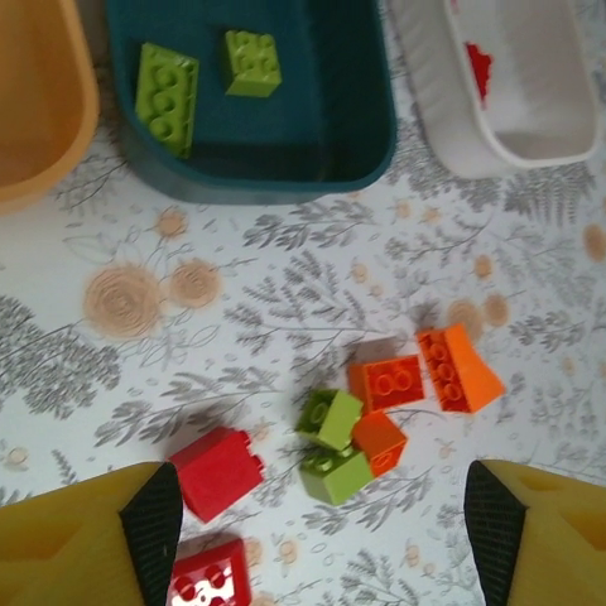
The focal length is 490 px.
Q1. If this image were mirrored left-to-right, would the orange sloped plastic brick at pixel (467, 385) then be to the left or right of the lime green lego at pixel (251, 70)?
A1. Left.

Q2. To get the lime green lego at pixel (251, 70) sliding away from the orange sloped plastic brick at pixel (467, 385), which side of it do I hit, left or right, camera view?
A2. Right.

